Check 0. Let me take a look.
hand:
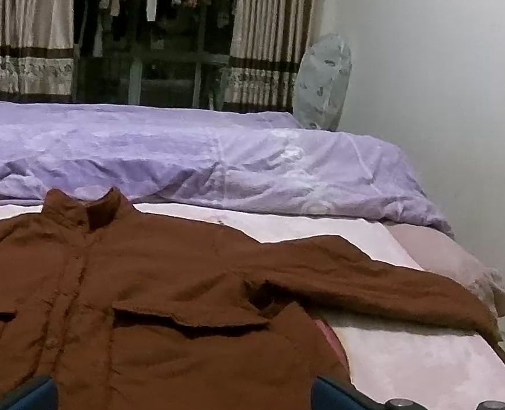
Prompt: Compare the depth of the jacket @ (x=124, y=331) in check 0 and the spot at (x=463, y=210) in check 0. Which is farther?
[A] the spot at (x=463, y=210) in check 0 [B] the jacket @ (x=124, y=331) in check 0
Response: A

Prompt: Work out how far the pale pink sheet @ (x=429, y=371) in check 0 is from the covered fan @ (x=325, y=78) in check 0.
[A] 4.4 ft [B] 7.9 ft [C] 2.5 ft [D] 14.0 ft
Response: B

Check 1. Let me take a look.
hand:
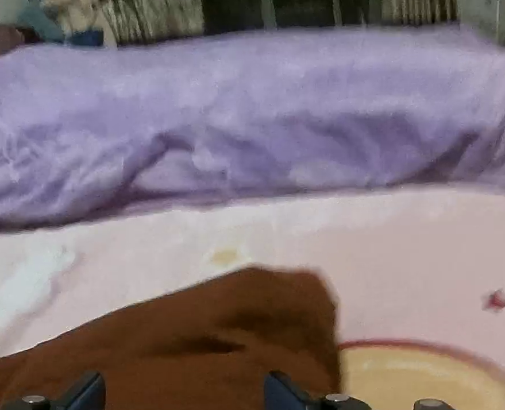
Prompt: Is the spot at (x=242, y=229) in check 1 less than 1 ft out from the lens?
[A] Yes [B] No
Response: B

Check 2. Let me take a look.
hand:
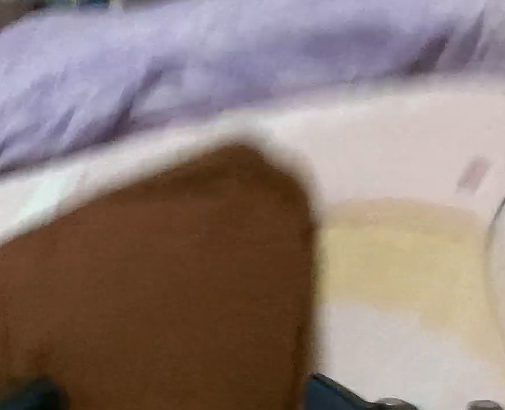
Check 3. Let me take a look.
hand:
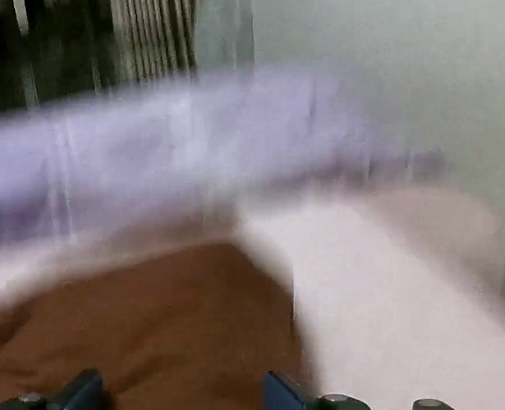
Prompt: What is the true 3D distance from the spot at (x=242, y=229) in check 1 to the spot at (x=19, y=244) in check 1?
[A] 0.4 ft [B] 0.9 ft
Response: B

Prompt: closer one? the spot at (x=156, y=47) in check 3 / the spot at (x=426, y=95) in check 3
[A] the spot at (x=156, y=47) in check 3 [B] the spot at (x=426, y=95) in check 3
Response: B

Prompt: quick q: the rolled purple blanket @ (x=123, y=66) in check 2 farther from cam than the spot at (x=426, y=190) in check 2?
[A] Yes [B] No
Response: A

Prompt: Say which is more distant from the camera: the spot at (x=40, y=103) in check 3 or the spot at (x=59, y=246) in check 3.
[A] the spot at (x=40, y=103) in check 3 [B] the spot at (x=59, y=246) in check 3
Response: A

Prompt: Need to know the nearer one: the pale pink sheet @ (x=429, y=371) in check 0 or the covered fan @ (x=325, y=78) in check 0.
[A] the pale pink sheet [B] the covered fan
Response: A

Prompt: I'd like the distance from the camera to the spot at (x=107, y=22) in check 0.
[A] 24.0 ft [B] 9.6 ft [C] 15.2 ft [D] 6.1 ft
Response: B

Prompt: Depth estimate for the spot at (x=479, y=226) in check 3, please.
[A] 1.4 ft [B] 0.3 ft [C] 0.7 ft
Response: A

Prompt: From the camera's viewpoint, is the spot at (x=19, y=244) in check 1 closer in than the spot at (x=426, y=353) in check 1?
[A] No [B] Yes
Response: A

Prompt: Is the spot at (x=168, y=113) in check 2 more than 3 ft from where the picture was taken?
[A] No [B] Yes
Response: A

